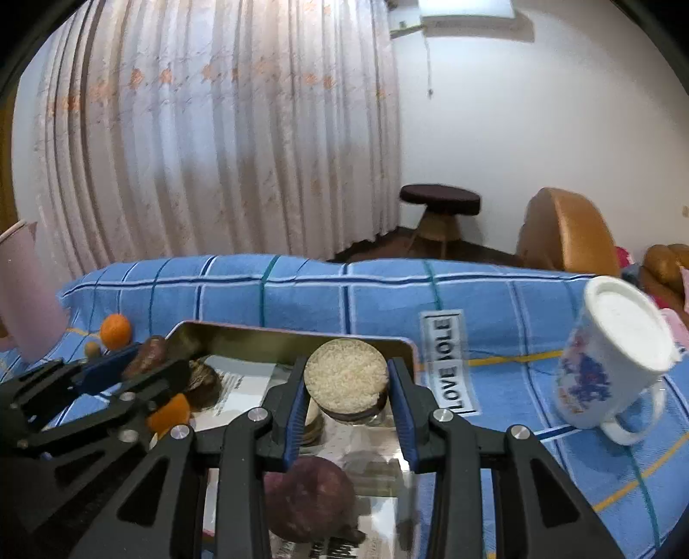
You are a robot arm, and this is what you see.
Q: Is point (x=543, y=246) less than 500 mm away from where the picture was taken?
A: No
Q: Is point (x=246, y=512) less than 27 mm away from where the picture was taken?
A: No
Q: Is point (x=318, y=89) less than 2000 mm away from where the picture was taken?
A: Yes
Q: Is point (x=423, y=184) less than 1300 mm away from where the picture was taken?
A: No
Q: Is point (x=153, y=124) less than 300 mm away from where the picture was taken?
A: No
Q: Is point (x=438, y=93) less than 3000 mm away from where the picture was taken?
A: Yes
